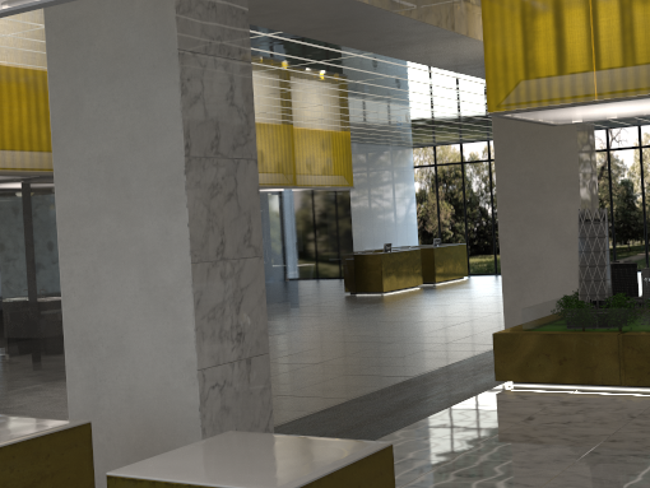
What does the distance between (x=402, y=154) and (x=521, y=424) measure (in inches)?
1424

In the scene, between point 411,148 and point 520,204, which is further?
point 411,148

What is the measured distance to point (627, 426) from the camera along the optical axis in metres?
14.1

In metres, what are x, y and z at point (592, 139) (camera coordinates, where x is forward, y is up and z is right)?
(23.42, 2.11, 5.24)

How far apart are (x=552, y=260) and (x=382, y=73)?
5490 mm

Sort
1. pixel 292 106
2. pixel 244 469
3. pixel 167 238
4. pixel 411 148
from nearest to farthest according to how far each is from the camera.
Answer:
pixel 244 469
pixel 167 238
pixel 292 106
pixel 411 148

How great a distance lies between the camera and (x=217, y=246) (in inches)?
415

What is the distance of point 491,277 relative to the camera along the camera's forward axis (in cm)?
4844

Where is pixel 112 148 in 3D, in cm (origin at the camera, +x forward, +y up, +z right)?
(1045, 94, -206)

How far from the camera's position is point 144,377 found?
10400mm

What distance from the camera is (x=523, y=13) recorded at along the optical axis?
54.9ft

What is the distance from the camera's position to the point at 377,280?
132 feet

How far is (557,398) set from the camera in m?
16.3

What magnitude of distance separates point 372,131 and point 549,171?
18.2 metres

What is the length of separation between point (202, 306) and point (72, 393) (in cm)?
178

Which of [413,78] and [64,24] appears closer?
[64,24]

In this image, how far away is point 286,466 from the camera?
688 centimetres

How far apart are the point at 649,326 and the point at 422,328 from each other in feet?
35.3

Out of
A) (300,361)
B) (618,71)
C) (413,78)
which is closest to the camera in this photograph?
(618,71)

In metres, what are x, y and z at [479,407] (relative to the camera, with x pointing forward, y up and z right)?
(15.77, -2.26, 2.06)

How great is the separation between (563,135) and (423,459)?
11582 millimetres

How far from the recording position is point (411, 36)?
16658 mm

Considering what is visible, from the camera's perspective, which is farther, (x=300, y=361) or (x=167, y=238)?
(x=300, y=361)
